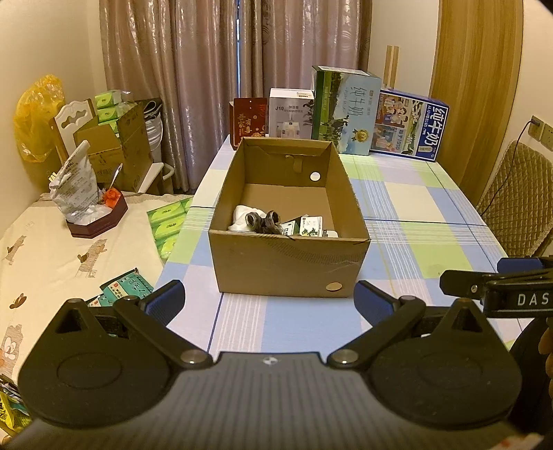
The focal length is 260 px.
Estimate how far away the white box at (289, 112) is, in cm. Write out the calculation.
Physical size ≈ 13.5 cm
Endpoints: (267, 111), (312, 115)
Size in pixels = √((312 - 267)² + (115 - 111)²) = 45 px
Depth = focal length × physical size / size in pixels = 260 × 13.5 / 45 = 78.0 cm
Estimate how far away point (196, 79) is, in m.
1.485
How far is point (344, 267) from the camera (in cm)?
34.7
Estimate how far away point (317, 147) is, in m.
0.578
